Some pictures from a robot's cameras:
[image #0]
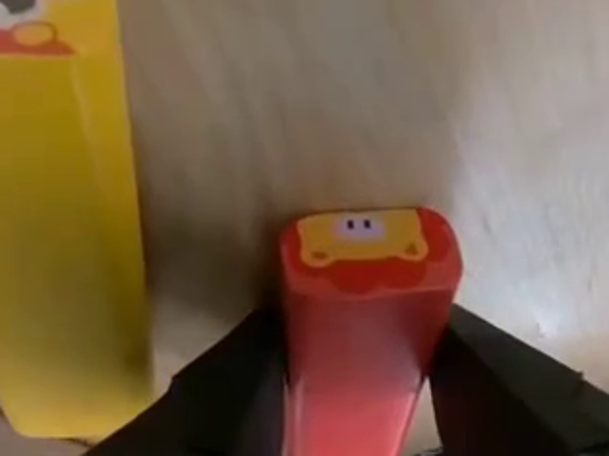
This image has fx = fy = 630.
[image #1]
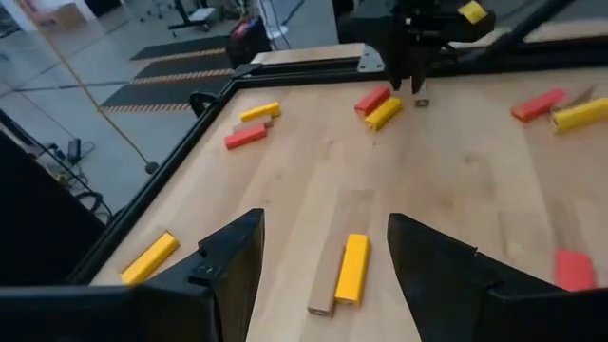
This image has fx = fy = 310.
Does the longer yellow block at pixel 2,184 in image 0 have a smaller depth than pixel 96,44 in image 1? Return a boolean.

True

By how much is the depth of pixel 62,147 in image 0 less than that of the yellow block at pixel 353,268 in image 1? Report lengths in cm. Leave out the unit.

25.8

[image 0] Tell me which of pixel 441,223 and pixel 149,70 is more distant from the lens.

pixel 441,223

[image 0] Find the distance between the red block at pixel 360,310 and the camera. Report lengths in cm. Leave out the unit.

8.4

